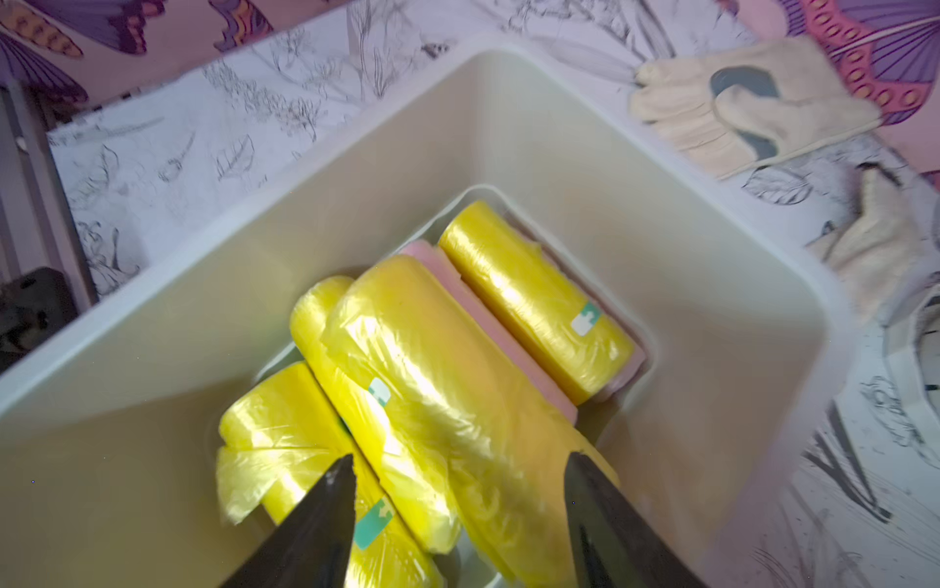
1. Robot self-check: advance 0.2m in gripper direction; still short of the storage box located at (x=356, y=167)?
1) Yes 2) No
2
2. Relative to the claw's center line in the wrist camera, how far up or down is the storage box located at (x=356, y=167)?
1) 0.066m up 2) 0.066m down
1
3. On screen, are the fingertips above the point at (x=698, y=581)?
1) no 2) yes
2
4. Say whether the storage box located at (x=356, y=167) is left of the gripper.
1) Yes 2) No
1
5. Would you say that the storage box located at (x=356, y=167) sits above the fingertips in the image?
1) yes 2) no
1
